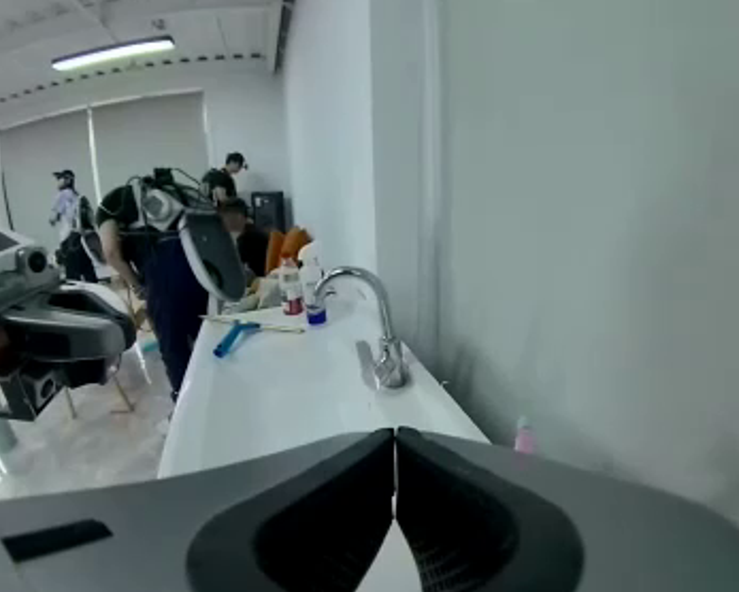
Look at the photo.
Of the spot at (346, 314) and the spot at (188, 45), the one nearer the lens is the spot at (346, 314).
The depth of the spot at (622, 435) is 15.5 in.
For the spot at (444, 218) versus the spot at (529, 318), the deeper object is the spot at (444, 218).
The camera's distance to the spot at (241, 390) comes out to 26.9 in.
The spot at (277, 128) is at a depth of 149.3 in.
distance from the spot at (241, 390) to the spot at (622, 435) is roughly 28.6 in
